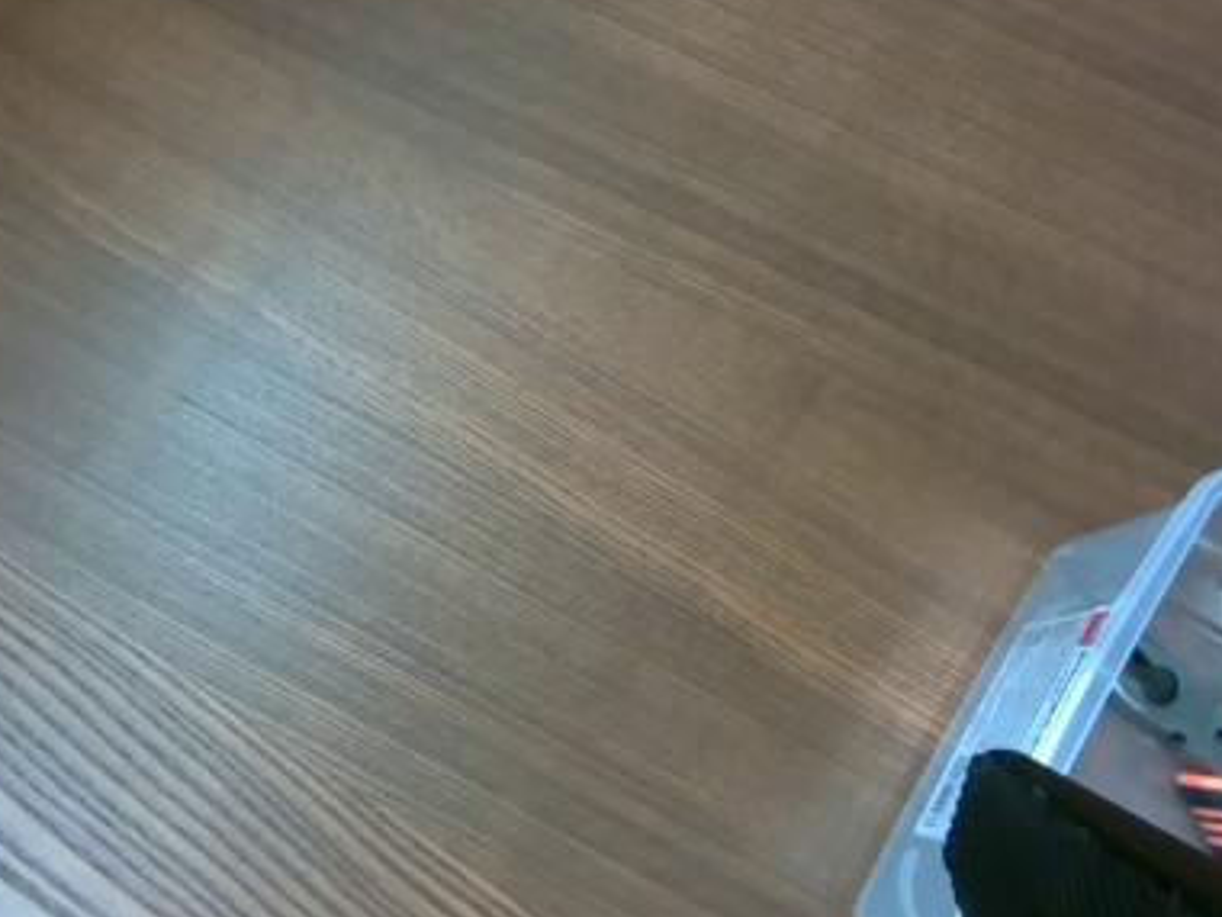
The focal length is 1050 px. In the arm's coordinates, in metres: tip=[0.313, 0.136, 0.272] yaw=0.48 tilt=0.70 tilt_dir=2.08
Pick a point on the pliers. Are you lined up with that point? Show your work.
Pliers: pixel (1207, 722)
Where the gripper would land if it went straight down: (481, 718)
Gap right in the picture ≈ 0.255 m
Gap up in the picture ≈ 0.000 m
Picture right, in the arm's axes = (cos(yaw), sin(yaw)) = (cos(0.48), sin(0.48)) = (0.887, 0.462)
Picture up, in the arm's axes = (-sin(yaw), cos(yaw)) = (-0.462, 0.887)
Move = gap right * picture right + gap up * picture up = 0.255 * (0.887, 0.462) + 0.000 * (-0.462, 0.887) = (0.226, 0.118) m
Goal = tip + move = (0.313, 0.136) + (0.226, 0.118) = (0.539, 0.254) m
Length of the move = sqrt(0.226^2 + 0.118^2) = 0.255 m
Lined up (within 0.02 m)? 0.255 >= 0.02, so no
